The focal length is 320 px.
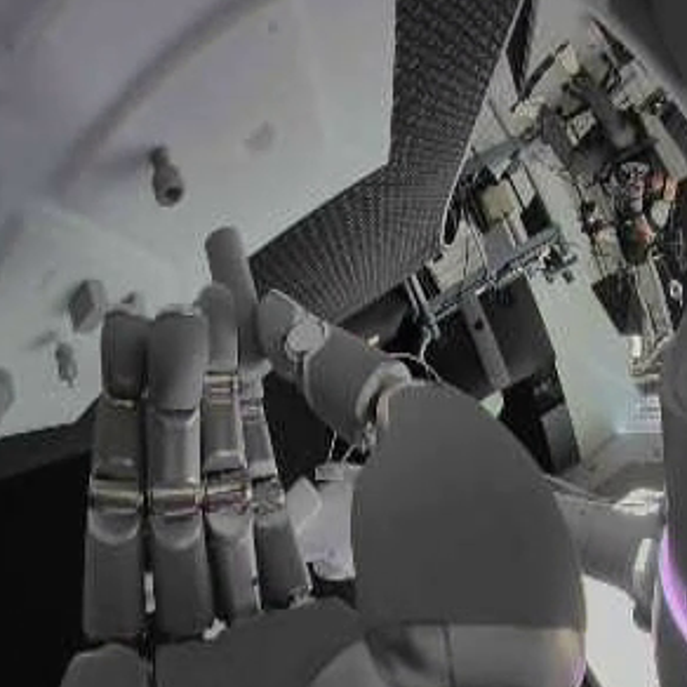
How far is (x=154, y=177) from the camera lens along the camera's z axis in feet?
0.383

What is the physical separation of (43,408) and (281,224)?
0.256 meters

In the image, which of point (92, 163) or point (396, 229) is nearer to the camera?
point (92, 163)

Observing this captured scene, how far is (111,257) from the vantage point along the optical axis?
0.151m

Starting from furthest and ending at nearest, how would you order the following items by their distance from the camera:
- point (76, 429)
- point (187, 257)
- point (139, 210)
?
point (76, 429) > point (187, 257) > point (139, 210)

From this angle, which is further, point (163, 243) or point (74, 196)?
point (163, 243)

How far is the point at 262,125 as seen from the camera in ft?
0.490

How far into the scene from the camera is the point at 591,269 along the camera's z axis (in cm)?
256.9

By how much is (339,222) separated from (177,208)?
7.00 inches

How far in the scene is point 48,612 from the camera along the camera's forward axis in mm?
411

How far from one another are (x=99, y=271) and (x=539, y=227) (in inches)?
63.81

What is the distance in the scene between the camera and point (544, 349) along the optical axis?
48.25 inches

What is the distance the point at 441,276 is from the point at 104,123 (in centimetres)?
262.4

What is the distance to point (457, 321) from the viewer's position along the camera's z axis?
131.7 cm

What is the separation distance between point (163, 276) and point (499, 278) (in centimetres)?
139.9

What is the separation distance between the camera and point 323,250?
0.345 metres

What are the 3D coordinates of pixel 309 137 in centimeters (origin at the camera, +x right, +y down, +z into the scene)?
(-1.8, -9.9, 17.8)

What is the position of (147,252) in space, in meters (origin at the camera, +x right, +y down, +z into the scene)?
(-0.119, -0.050, 0.172)

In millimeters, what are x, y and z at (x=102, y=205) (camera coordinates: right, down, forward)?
(-112, -59, 121)

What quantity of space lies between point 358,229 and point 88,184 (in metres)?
0.277

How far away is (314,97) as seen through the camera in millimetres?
153

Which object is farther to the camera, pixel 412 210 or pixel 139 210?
pixel 412 210

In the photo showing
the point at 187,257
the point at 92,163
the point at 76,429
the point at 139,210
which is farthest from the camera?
the point at 76,429
